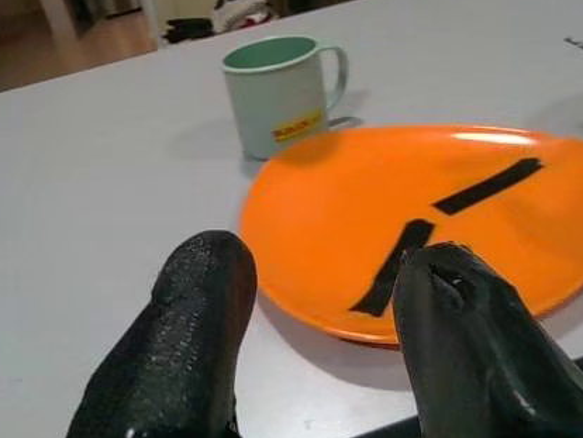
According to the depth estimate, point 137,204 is 46.6cm from the camera.
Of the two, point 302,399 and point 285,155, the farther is point 285,155.
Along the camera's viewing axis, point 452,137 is 45.3cm out.
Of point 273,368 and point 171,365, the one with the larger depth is point 273,368.
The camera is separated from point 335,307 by 31.7cm.
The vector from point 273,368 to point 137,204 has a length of 22.2cm.
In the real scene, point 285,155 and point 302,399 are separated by 22.7cm, point to point.
